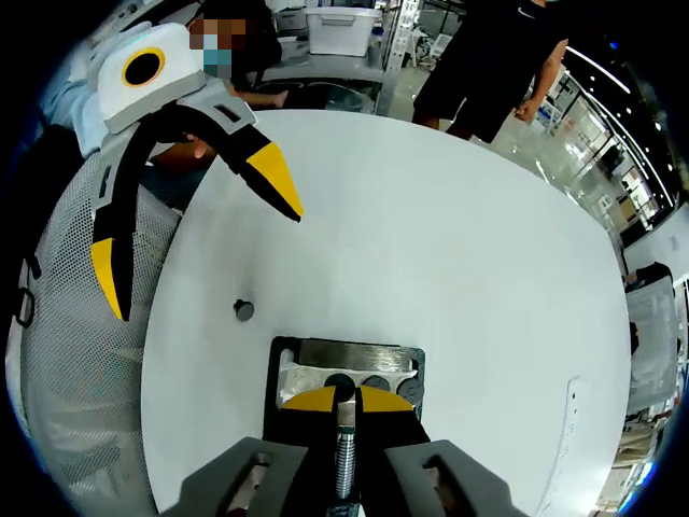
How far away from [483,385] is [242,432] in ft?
0.81

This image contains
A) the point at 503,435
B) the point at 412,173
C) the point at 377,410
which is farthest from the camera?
the point at 412,173

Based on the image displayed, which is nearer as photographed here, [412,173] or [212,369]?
[212,369]

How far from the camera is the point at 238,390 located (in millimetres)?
169

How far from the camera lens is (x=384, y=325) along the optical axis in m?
0.21

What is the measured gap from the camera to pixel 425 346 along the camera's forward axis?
204mm

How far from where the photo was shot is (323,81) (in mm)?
978

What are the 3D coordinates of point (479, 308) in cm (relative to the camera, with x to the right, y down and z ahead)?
(14.9, 3.9, 22.4)

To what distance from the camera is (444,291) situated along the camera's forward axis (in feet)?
0.74

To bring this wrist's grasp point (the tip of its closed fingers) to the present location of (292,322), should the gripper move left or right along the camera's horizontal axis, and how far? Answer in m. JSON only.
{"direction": "left", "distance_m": 0.054}

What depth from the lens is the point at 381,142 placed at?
310 mm

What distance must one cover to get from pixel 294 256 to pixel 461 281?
0.18 m

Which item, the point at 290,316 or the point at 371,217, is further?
the point at 371,217

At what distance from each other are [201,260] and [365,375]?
201 mm

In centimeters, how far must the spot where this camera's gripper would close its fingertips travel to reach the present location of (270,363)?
8.9

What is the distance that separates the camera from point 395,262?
23.3 cm

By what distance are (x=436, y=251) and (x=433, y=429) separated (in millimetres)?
192

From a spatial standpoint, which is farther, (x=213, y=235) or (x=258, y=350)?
(x=213, y=235)

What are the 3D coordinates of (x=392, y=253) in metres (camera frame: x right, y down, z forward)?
(0.047, -0.021, 0.236)

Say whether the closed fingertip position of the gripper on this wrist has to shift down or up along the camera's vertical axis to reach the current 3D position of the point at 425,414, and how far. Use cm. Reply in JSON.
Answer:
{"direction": "down", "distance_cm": 7.3}

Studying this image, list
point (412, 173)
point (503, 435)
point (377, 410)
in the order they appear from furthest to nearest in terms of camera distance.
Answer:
point (412, 173) > point (503, 435) > point (377, 410)

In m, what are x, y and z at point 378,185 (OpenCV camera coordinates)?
(0.039, -0.111, 0.271)

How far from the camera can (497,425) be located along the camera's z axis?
175 millimetres

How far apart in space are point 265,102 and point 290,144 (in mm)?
528

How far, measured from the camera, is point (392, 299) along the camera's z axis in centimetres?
21.7

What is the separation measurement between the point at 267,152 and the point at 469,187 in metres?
0.30

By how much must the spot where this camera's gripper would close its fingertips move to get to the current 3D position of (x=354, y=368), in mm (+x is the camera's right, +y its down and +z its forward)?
(0, 1, 16)
